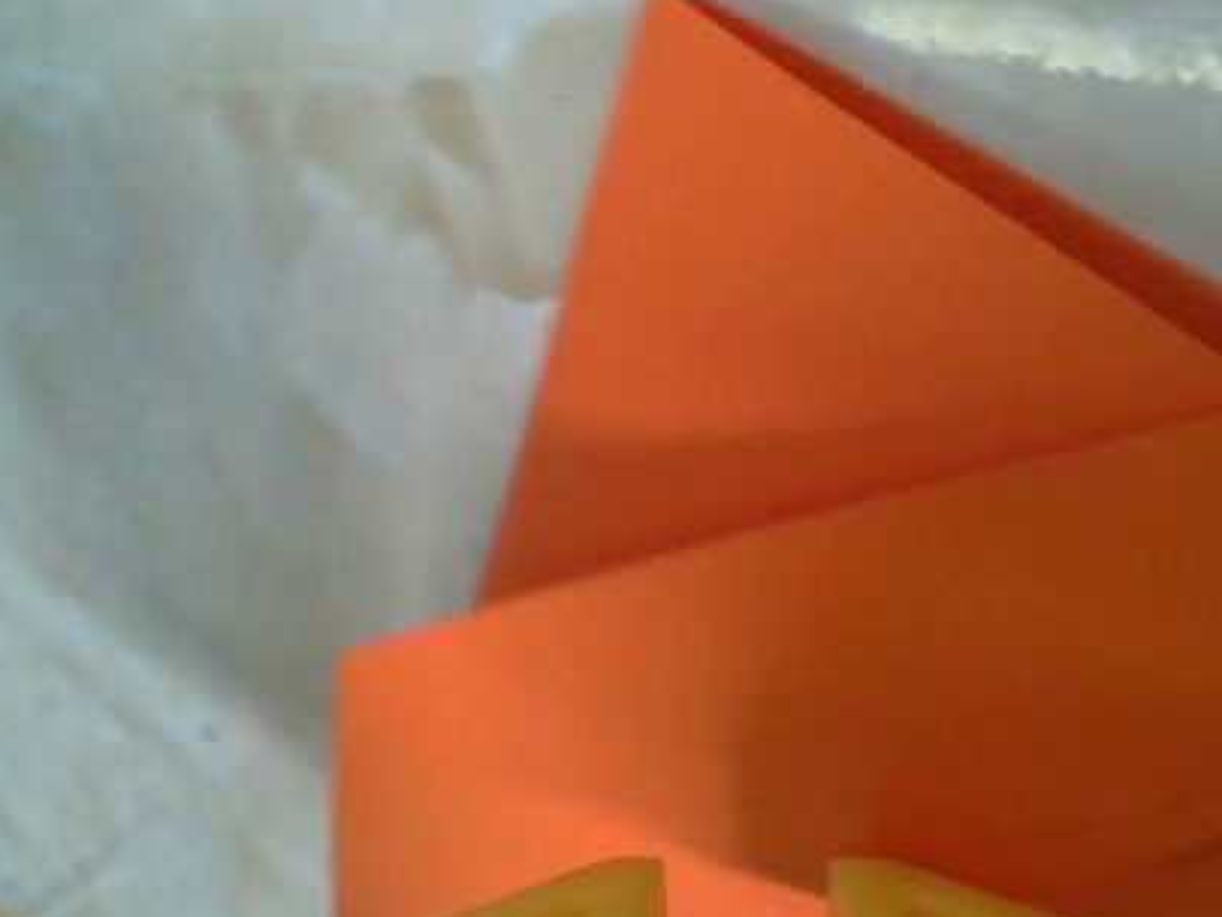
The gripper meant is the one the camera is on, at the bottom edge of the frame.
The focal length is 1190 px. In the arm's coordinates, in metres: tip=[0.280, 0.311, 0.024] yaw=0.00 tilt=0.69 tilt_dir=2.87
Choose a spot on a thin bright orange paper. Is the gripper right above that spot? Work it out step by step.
Thin bright orange paper: at (939, 535)
Going straight down, the gripper lands at: (794, 878)
Gap right in the picture ≈ 0.010 m
Gap up in the picture ≈ 0.031 m
Picture right, in the arm's axes = (cos(yaw), sin(yaw)) = (cos(0.00), sin(0.00)) = (1.000, 0.000)
Picture up, in the arm's axes = (-sin(yaw), cos(yaw)) = (0.000, 1.000)
Move = gap right × picture right + gap up × picture up = 0.010 × (1.000, 0.000) + 0.031 × (0.000, 1.000) = (0.010, 0.031) m
Goal = tip + move = (0.280, 0.311) + (0.010, 0.031) = (0.290, 0.342) m
Length of the move = √(0.010² + 0.031²) = 0.033 m
Lined up (within 0.02 m)? 0.033 ≥ 0.02, so no
